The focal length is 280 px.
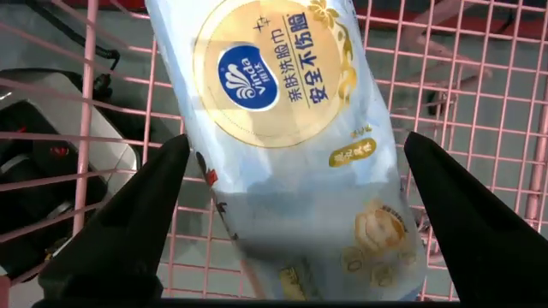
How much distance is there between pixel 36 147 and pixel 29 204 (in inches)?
5.88

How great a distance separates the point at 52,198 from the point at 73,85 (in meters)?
0.275

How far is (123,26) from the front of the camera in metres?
0.788

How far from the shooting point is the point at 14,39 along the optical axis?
2.546 ft

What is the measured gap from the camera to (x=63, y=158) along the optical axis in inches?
24.44

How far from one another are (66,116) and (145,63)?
0.276 metres

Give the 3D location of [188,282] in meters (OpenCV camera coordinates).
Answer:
(-0.246, 0.381, 0.835)

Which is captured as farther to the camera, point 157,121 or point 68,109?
point 157,121

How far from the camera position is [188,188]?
2.666 ft

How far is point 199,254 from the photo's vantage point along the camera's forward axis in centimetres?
82.4

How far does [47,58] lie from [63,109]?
295 millimetres

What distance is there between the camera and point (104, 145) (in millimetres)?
620

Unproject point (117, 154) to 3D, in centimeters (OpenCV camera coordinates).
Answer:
(-34.1, -0.2, 62.1)

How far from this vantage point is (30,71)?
1.988ft

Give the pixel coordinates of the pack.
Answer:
(291,110)

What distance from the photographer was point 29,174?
62.8cm
